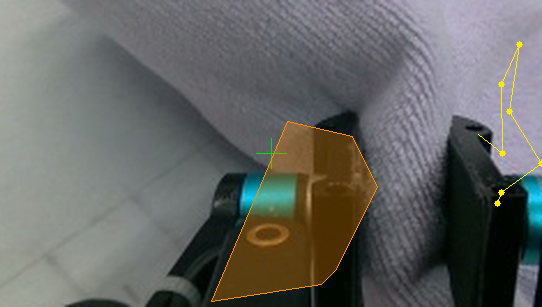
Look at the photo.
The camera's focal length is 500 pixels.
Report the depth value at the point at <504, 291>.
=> Its depth is about 2.8 in.
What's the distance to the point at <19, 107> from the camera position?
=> Maybe 4.7 in.
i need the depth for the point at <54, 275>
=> 4.1 in, roughly.
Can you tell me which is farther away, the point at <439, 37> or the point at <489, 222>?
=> The point at <439, 37> is further away.
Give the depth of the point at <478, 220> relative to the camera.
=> That's 2.7 in.
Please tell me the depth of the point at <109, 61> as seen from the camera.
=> Roughly 5.2 in.
